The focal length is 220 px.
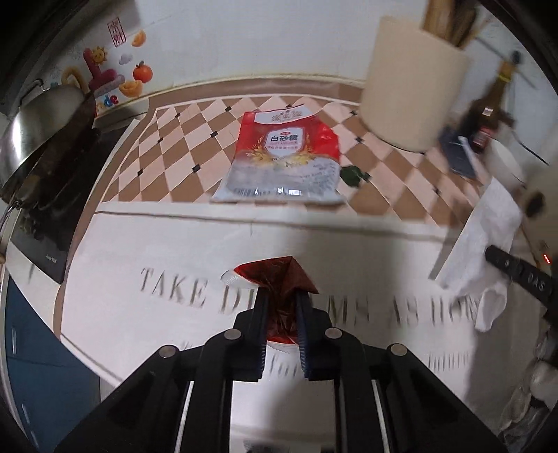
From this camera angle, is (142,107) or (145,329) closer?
(145,329)

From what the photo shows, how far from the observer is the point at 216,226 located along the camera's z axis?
10.91 inches

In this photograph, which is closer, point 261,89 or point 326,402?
point 326,402

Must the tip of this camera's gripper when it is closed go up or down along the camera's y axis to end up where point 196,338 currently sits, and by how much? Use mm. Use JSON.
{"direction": "down", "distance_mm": 83}

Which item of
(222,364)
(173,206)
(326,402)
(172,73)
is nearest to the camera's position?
(222,364)

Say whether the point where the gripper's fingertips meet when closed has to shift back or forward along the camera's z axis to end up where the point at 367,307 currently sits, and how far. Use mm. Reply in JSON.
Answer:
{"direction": "forward", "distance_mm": 89}

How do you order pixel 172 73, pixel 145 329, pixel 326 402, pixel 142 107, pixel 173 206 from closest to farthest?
1. pixel 326 402
2. pixel 145 329
3. pixel 173 206
4. pixel 172 73
5. pixel 142 107

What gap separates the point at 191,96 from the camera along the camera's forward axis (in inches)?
17.02

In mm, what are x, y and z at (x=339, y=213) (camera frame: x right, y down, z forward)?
(77, -31, 276)

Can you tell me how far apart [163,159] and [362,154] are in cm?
36.9

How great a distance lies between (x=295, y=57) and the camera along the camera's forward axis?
343 mm

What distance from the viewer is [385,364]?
0.06 meters

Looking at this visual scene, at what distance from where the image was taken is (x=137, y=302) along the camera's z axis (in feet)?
0.77

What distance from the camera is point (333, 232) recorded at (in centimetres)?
26.4

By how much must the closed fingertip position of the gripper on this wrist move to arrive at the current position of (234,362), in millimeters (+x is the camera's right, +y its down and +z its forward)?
(-17, 11, -64)

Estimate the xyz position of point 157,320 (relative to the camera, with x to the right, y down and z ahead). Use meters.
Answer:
(-0.157, 0.106, 0.223)

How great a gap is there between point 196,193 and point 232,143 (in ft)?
0.39

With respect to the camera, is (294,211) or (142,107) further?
(142,107)

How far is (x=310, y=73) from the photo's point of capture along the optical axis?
1.232 feet

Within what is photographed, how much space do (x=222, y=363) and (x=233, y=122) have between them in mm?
431

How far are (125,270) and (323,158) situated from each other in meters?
0.35

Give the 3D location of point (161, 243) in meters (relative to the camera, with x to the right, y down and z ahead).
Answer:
(-0.171, 0.009, 0.271)

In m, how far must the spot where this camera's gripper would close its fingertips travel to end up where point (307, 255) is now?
0.13

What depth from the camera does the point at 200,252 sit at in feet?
0.86

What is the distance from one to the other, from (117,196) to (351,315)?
44.5cm

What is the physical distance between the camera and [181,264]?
256mm

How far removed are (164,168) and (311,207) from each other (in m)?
0.28
